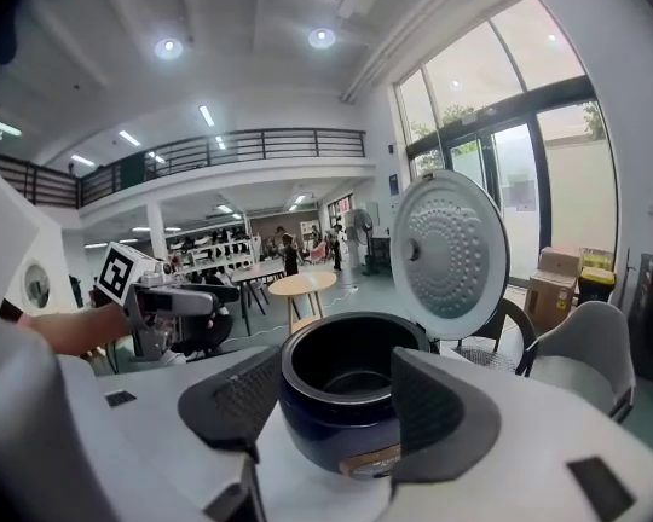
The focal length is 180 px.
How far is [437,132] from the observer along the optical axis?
3.261m

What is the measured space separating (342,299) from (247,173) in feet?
14.165

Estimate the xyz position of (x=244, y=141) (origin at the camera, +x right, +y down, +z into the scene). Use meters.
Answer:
(-2.560, -3.695, 4.883)

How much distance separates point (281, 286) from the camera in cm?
188.6

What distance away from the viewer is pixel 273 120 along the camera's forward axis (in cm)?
495.7

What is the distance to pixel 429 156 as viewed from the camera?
3.889 meters

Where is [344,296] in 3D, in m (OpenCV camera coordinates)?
(0.364, 0.748, 3.782)

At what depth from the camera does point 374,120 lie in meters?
5.027

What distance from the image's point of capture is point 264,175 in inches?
192.25

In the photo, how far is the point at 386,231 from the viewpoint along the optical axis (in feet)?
18.825

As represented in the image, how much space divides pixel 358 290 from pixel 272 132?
5394mm

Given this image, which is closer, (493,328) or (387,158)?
(493,328)

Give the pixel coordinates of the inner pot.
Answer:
[357,373]

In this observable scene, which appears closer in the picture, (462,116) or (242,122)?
(462,116)

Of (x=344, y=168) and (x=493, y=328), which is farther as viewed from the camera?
(x=344, y=168)

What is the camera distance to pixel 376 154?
212.53 inches

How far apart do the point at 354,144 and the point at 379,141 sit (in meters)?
0.974

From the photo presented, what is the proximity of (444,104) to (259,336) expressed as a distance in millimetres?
6091
